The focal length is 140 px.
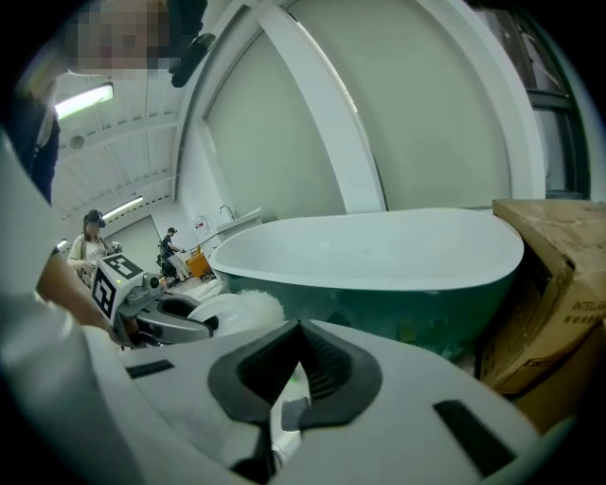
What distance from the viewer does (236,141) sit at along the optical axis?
1266 mm

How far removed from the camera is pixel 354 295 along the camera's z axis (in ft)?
0.812

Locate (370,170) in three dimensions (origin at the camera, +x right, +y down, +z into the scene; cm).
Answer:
(35.0, -40.1, 66.2)

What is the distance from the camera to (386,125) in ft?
1.927

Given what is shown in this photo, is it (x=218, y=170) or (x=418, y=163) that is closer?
(x=418, y=163)

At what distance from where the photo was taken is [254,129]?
3.516 feet

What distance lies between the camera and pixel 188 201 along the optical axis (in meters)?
2.672

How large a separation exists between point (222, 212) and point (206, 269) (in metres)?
1.800

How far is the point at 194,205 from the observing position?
98.69 inches

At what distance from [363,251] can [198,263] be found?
311.9 centimetres

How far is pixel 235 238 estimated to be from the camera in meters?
0.871

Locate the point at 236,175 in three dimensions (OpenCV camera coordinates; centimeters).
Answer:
(-80.3, -83.9, 151.1)

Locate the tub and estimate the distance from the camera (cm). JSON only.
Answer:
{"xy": [379, 255], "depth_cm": 71.2}

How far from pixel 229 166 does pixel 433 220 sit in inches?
78.35

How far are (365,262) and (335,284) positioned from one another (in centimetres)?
57.4

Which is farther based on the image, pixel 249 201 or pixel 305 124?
pixel 249 201

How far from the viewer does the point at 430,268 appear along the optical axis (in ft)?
1.697

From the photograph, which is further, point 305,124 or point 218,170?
point 218,170
